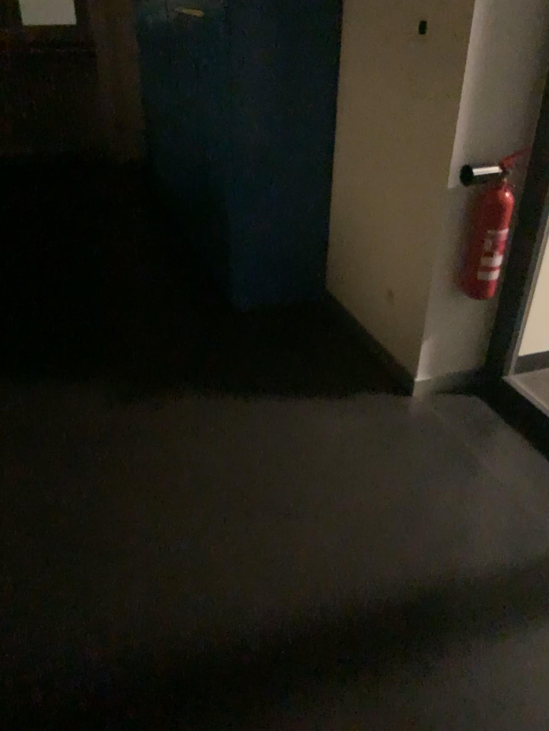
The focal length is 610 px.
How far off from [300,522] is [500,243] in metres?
1.25

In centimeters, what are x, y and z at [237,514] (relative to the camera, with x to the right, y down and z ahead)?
(-11, 49, 193)

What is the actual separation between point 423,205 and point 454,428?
834 mm

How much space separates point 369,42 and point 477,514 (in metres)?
1.79

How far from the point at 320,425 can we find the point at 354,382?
323 millimetres

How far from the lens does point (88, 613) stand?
1.62 metres

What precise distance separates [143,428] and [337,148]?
1.54m

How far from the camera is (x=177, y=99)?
3.34 metres

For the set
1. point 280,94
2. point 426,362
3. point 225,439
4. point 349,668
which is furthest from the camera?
point 280,94

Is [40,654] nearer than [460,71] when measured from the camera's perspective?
Yes

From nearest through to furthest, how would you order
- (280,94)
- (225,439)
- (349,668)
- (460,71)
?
(349,668) < (460,71) < (225,439) < (280,94)

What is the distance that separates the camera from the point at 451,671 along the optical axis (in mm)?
1494

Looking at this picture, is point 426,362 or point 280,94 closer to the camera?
point 426,362

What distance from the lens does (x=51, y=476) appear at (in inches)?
81.5

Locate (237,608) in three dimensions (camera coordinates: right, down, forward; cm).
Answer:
(-10, 67, 164)

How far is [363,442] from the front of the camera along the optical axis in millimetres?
2242

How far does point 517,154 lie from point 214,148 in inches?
56.5

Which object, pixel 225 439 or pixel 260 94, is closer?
pixel 225 439

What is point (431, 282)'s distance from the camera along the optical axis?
7.58 feet

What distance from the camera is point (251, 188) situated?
2.83m

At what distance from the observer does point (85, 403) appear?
245 centimetres

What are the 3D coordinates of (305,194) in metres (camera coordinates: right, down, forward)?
(0.16, -0.79, 2.95)

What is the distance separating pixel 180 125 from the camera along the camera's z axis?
3375mm
